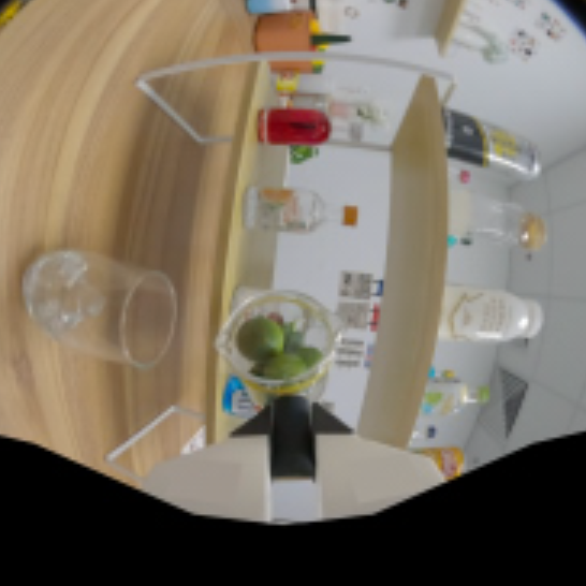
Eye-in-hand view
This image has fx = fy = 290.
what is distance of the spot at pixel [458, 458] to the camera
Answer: 22.4 cm
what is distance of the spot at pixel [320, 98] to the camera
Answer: 59.3 cm
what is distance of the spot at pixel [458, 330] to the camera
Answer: 21.1 cm
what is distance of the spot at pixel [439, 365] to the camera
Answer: 198.1 cm
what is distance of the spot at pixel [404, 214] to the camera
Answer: 29.8 cm
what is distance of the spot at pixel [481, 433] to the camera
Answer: 182.2 cm
